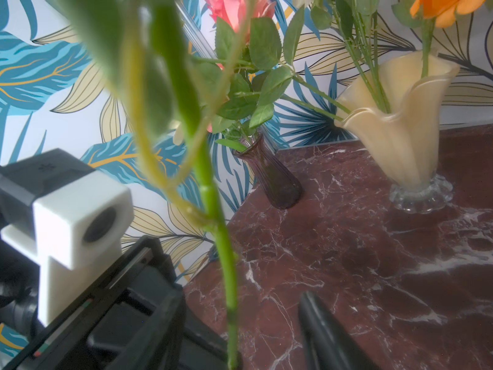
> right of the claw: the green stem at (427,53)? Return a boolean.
True
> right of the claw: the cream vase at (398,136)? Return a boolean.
True
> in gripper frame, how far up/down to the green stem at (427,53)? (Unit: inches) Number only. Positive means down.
-4.2
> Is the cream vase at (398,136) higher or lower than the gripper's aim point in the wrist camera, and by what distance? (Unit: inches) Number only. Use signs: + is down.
-0.5
